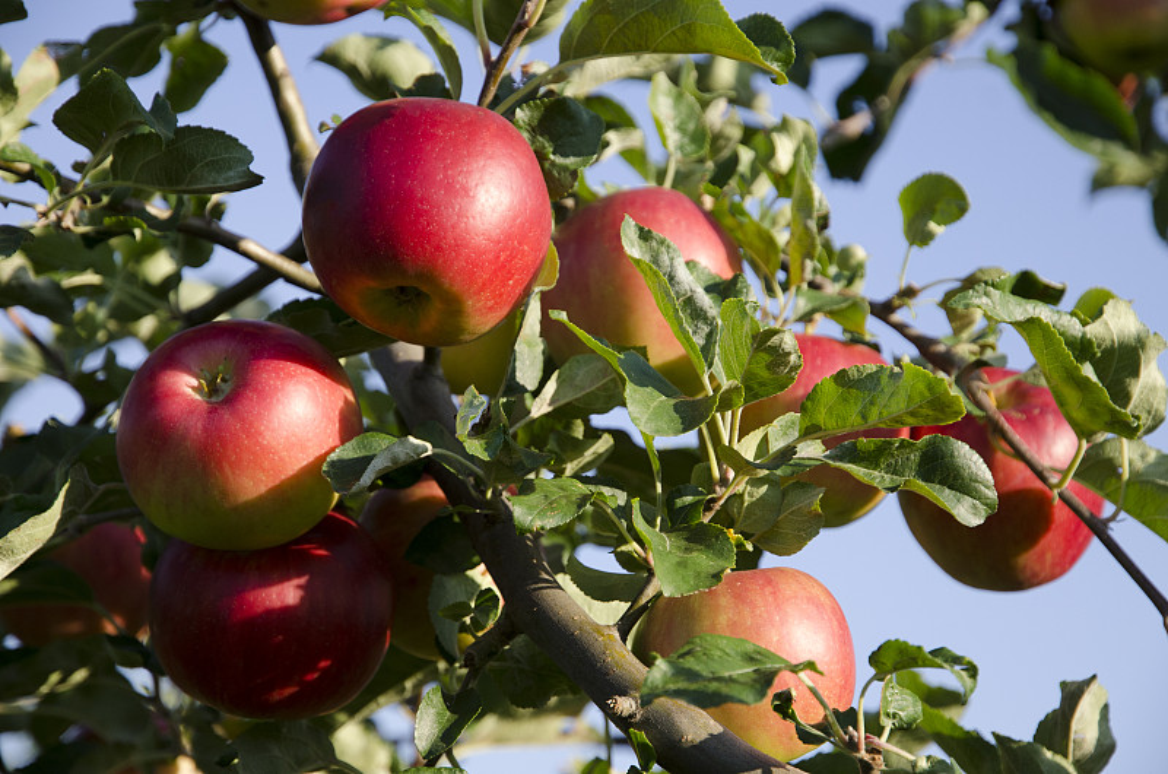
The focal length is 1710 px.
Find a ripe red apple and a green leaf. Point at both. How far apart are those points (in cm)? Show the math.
Ripe red apple: at (428, 218), depth ≈ 56.2 cm
Green leaf: at (648, 390), depth ≈ 52.6 cm
Difference across the image ≈ 9.1 cm
Depth difference = 56.2 - 52.6 = 3.6 cm
Total distance = √(difference across the image² + depth difference²) = √(9.1² + 3.6²) = 9.8 cm
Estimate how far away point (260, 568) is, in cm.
63.0
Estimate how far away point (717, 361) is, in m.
0.55
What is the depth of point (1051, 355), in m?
0.56
